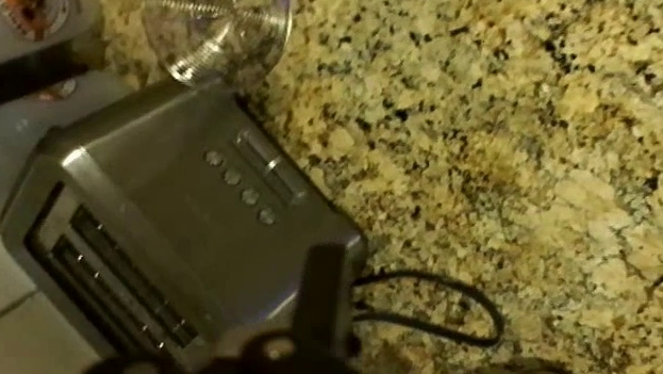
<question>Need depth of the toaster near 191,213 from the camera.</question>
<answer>It's roughly 668mm from the lens.</answer>
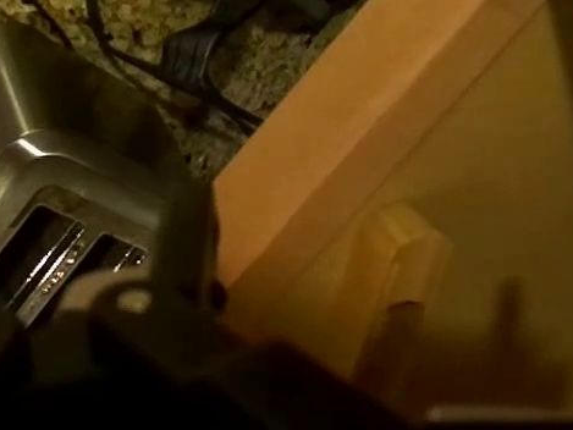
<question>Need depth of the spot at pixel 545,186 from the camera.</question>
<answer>It's roughly 302mm from the lens.</answer>
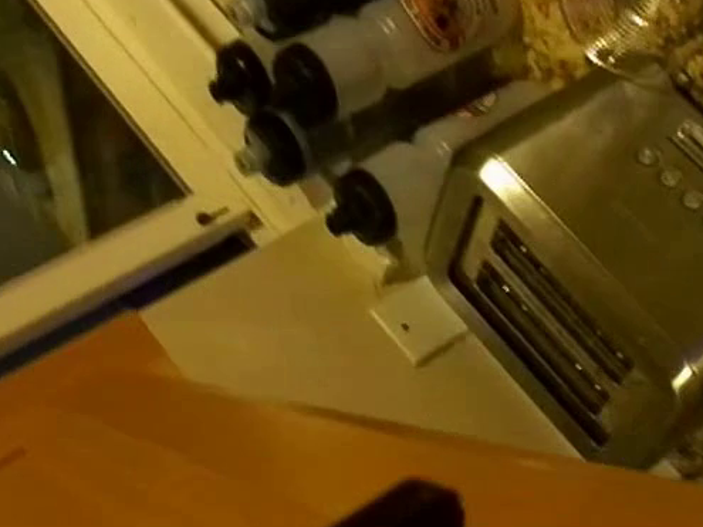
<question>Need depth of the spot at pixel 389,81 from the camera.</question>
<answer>It's roughly 878mm from the lens.</answer>
